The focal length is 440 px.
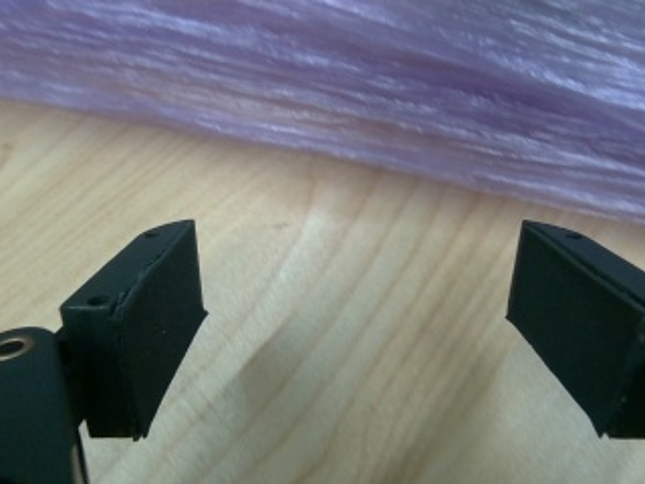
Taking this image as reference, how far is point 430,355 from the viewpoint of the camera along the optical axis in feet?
0.378

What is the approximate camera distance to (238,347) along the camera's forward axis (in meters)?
0.121

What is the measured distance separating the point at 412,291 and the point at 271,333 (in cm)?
4.1

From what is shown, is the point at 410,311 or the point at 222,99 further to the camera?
the point at 222,99

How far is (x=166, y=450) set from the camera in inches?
4.33

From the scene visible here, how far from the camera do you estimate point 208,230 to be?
0.460 ft

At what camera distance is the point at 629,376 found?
0.228 feet

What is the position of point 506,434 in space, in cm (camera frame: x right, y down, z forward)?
(4.4, 4.6, 10.5)

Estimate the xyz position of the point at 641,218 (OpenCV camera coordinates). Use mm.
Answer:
(94, -7, 128)

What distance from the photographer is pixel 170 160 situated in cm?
15.6

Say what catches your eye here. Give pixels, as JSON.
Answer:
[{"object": "purple plastic bag", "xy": [400, 91]}]

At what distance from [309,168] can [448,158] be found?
46 millimetres

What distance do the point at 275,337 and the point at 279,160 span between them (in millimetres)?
62

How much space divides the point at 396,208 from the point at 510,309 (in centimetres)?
4.5

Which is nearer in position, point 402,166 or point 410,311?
point 410,311

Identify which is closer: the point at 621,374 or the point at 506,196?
the point at 621,374

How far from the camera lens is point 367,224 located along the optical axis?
13.6 centimetres

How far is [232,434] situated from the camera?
0.111 m
